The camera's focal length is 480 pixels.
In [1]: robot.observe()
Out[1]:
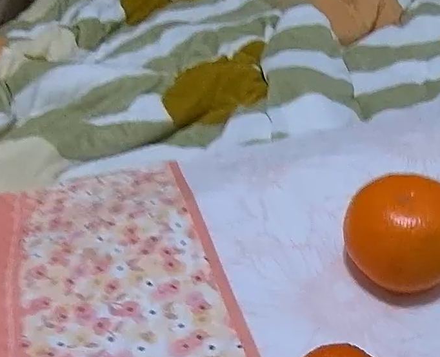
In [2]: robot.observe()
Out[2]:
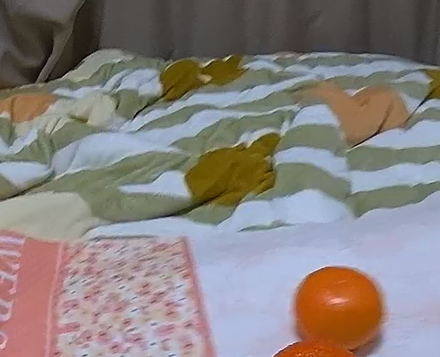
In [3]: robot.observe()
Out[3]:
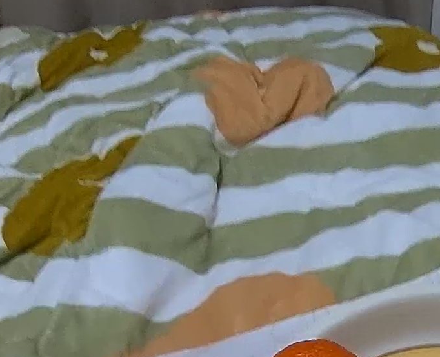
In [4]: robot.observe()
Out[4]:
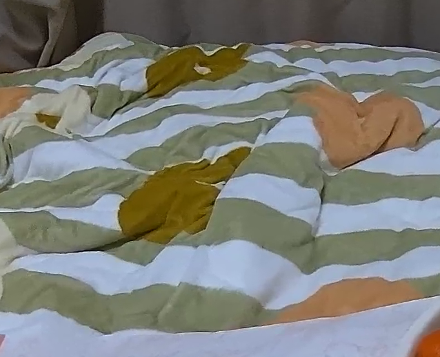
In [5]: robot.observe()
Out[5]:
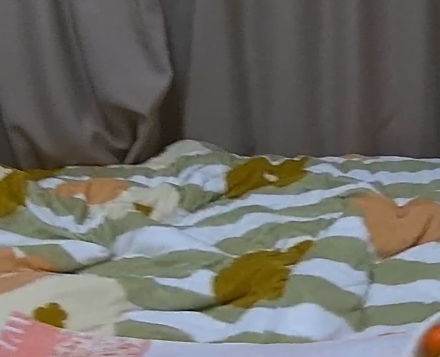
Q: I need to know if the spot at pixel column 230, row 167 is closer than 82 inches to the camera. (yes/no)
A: Yes.
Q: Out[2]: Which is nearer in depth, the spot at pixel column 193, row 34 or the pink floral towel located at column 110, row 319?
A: The pink floral towel located at column 110, row 319.
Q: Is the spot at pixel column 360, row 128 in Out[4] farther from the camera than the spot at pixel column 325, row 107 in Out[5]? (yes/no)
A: No.
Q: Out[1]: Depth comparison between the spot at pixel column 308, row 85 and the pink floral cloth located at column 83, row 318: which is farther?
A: The spot at pixel column 308, row 85.
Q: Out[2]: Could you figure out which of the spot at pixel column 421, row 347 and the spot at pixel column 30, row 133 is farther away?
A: The spot at pixel column 30, row 133.
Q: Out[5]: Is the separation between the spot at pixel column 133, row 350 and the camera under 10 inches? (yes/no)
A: No.
